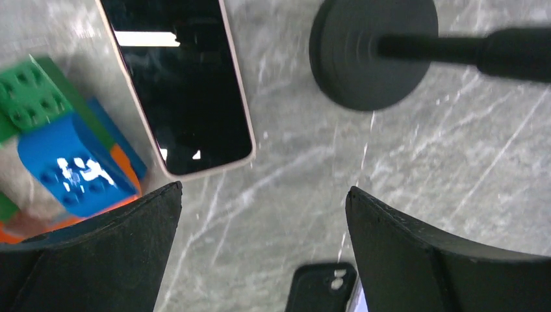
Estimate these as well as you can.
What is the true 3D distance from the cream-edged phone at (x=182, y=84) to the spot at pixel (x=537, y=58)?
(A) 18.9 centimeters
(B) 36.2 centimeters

(A)

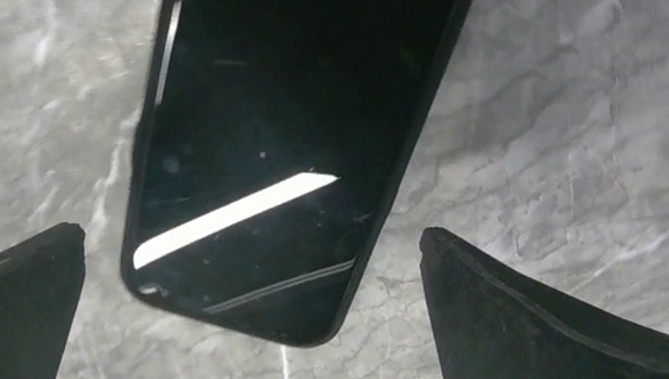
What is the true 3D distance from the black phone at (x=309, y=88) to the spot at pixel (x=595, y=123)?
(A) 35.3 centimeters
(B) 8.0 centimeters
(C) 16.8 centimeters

(B)

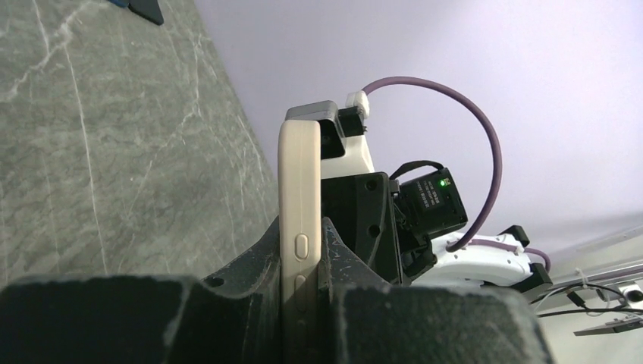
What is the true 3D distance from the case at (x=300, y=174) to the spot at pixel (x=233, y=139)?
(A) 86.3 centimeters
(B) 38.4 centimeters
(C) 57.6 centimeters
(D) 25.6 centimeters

(C)

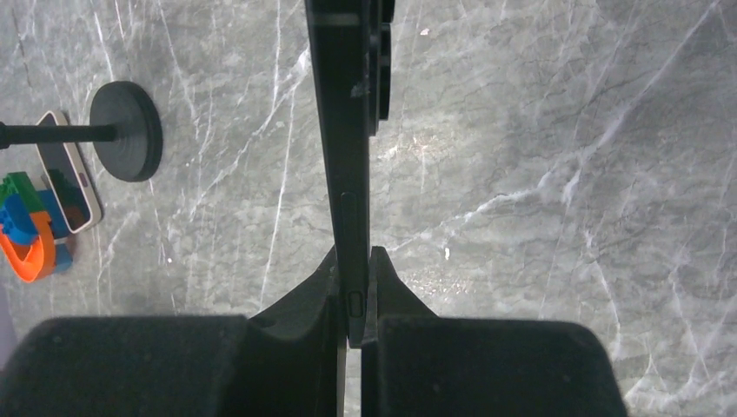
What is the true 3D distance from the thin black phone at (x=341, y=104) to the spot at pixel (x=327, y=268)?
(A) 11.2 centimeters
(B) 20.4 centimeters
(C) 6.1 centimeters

(C)

